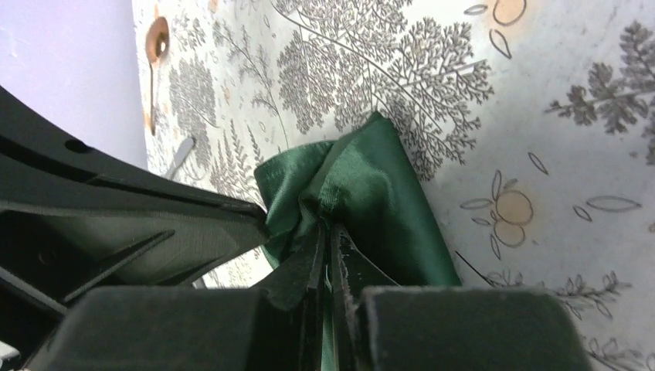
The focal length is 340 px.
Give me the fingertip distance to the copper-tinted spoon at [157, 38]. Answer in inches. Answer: I'd put it at 13.2 in.
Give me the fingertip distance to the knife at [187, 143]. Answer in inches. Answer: I'd put it at 10.2 in.
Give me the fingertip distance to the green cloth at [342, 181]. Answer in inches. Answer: I'd put it at 1.3 in.
